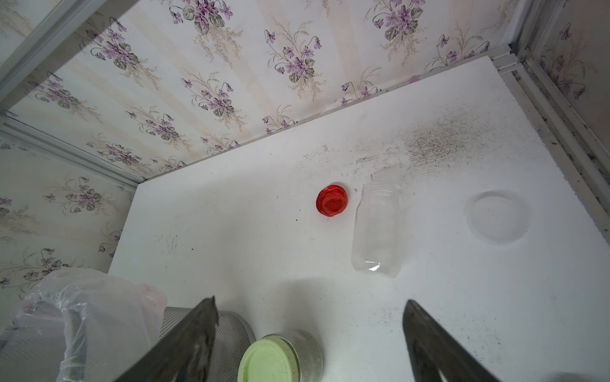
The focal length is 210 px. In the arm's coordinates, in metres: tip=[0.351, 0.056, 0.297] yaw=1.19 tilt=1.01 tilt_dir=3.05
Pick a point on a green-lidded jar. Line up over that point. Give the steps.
Green-lidded jar: at (282, 357)
Going straight down, the gripper lands at: (385, 310)
Offset right in the picture ≈ -0.118 m
Offset up in the picture ≈ -0.049 m
Picture right, in the arm's axes = (cos(yaw), sin(yaw)) = (cos(1.19), sin(1.19)) = (0.372, 0.928)
Picture up, in the arm's axes = (-sin(yaw), cos(yaw)) = (-0.928, 0.372)
Move = offset right × picture right + offset up × picture up = -0.118 × (0.372, 0.928) + (-0.049) × (-0.928, 0.372) = (0.002, -0.128) m
Goal = tip + move = (0.351, 0.056) + (0.002, -0.128) = (0.353, -0.072) m
Length of the move = √(0.002² + (-0.128)²) = 0.128 m
Lined up to begin with (within 0.02 m)? 0.128 ≥ 0.02, so no
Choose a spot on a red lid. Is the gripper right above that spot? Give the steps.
Red lid: at (331, 203)
Going straight down, the gripper lands at: (385, 310)
Offset right in the picture ≈ -0.078 m
Offset up in the picture ≈ 0.182 m
Picture right, in the arm's axes = (cos(yaw), sin(yaw)) = (cos(1.19), sin(1.19)) = (0.372, 0.928)
Picture up, in the arm's axes = (-sin(yaw), cos(yaw)) = (-0.928, 0.372)
Move = offset right × picture right + offset up × picture up = -0.078 × (0.372, 0.928) + 0.182 × (-0.928, 0.372) = (-0.198, -0.005) m
Goal = tip + move = (0.351, 0.056) + (-0.198, -0.005) = (0.153, 0.051) m
Length of the move = √((-0.198)² + (-0.005)²) = 0.198 m
Lined up (within 0.02 m)? 0.198 ≥ 0.02, so no
